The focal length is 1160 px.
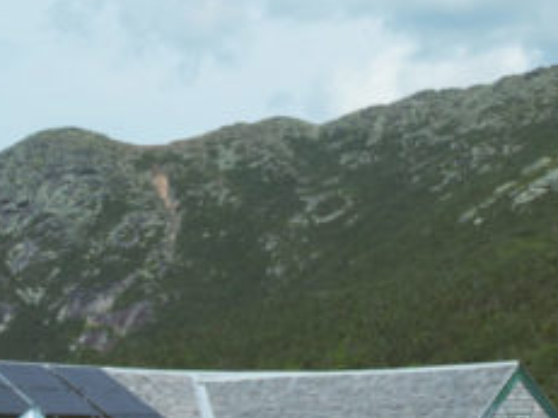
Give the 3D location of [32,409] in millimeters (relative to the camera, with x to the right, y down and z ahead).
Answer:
(-5143, 4257, 24432)

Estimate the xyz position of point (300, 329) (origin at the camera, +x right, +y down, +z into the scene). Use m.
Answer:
(1.42, 7.51, 70.74)

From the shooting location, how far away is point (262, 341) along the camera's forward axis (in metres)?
71.5

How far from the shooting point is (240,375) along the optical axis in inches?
1210

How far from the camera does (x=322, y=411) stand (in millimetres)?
27385

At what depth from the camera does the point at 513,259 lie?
67.3 metres

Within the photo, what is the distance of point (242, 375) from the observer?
30.7m

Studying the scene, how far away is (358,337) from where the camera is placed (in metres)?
63.6

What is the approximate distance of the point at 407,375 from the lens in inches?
1092

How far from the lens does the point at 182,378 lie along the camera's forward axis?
30.5 meters

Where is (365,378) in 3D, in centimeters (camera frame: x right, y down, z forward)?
(219, 423, 2838)

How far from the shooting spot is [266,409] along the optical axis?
28.3 meters
